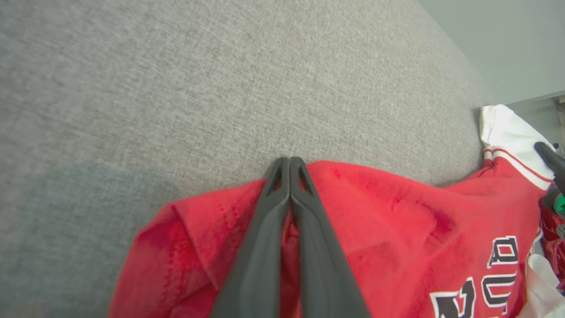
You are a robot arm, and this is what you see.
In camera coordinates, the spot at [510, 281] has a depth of 17 centimetres.
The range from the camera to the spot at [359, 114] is 13 centimetres.
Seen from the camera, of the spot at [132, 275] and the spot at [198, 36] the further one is the spot at [198, 36].
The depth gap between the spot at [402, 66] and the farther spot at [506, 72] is 37 centimetres.
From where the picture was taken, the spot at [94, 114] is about 7 centimetres away.
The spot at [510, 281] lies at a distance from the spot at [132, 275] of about 27 centimetres.
